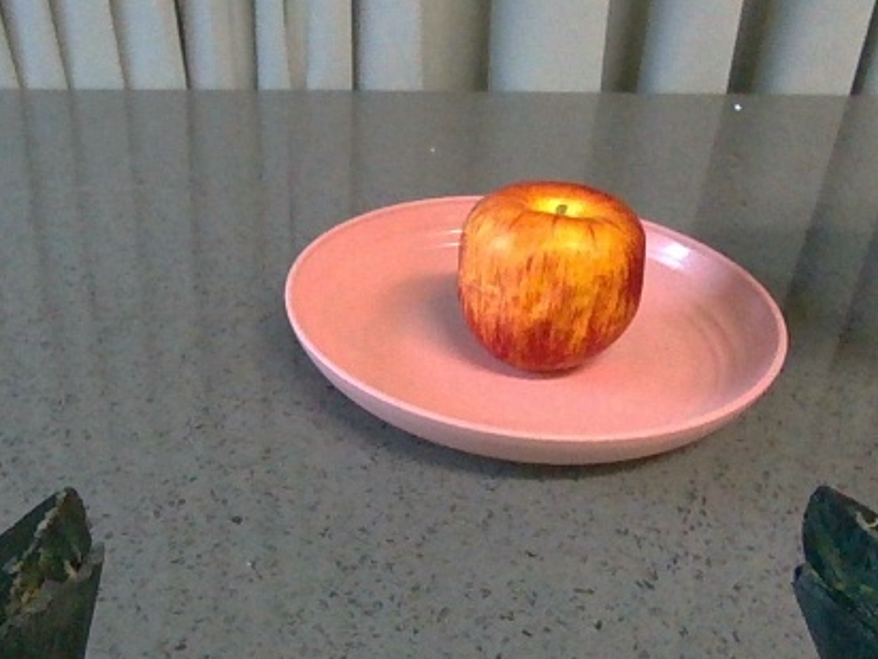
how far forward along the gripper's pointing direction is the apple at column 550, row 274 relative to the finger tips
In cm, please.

18 cm

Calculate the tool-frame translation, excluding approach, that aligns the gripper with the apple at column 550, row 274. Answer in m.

right by 0.06 m; down by 0.06 m

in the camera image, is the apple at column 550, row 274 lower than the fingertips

no

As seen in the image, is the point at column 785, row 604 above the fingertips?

no

